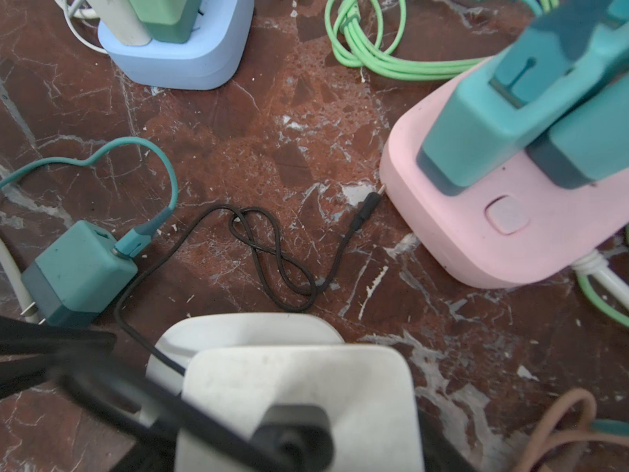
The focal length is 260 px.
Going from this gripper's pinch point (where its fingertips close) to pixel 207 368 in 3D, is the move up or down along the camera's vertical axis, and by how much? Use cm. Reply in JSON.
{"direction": "up", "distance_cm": 2.1}

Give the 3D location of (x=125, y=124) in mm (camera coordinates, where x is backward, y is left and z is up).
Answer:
(-190, 144, 80)

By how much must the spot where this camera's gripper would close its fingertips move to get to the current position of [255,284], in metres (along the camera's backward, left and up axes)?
(-0.063, 0.026, 0.024)

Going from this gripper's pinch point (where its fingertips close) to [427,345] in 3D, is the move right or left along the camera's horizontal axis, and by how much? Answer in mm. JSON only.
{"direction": "right", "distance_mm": 69}

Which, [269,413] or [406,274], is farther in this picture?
[406,274]

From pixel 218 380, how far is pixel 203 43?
0.618 feet

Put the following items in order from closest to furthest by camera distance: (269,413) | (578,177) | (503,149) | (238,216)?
1. (269,413)
2. (503,149)
3. (578,177)
4. (238,216)

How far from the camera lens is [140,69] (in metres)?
0.178

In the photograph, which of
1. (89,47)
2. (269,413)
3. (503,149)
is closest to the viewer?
(269,413)

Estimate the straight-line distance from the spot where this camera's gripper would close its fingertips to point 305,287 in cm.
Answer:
6.6

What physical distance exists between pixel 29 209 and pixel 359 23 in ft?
0.903

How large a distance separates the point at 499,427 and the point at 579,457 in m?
0.028

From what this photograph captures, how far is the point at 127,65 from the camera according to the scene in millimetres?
176

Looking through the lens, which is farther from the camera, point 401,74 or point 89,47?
point 89,47

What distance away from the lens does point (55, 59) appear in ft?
0.690

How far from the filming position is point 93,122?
0.192 meters

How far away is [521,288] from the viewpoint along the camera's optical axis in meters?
0.152

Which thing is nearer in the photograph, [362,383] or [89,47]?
[362,383]

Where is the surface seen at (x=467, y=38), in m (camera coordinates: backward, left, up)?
(-0.194, -0.103, 0.126)

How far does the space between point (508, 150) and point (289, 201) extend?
10.8 cm

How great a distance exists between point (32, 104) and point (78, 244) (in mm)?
159

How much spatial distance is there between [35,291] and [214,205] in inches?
4.21

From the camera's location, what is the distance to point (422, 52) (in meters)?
0.193

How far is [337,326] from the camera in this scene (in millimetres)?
150

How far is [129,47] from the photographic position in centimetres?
16.6

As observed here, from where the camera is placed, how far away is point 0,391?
97mm

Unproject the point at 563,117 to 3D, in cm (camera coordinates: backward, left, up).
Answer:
(-12.0, -10.1, 4.5)
